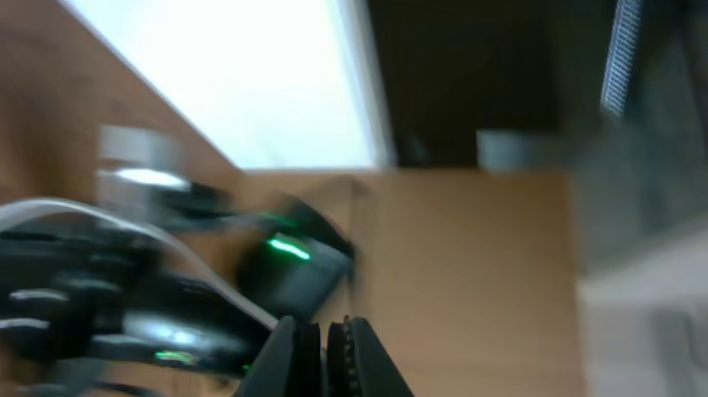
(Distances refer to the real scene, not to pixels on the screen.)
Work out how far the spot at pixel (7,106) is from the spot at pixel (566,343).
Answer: 984 millimeters.
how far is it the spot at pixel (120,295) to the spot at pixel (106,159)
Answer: 508 millimeters.
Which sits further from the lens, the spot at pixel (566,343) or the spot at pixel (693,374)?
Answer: The spot at pixel (693,374).
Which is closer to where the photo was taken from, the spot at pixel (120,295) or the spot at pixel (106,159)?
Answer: The spot at pixel (120,295).
